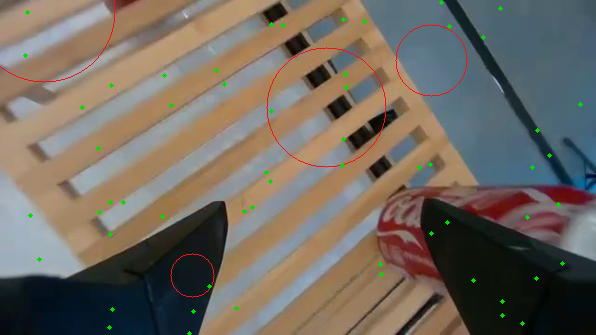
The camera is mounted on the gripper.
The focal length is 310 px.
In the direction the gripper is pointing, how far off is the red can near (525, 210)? 2.5 cm
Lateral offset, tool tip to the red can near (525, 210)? 9.2 cm right
